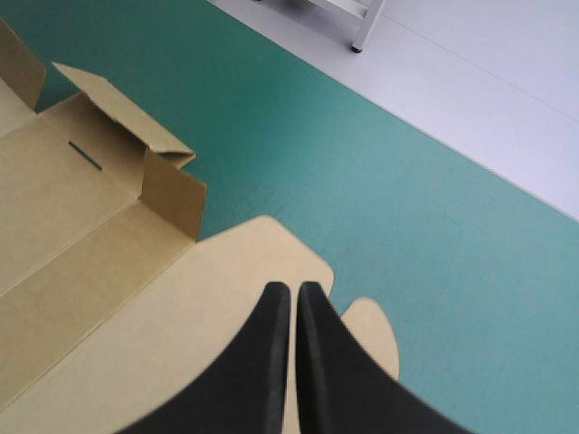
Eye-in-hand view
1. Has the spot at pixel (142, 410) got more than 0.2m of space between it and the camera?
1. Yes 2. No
1. Yes
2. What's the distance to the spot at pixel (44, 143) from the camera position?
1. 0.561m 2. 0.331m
1. 0.561m
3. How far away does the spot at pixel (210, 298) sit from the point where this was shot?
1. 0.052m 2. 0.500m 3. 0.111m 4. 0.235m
2. 0.500m
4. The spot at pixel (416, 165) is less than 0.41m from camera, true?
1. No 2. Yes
1. No
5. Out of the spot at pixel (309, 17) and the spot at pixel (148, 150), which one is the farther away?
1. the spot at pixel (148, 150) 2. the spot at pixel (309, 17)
2. the spot at pixel (309, 17)
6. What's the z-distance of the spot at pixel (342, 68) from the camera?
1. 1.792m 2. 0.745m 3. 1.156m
1. 1.792m
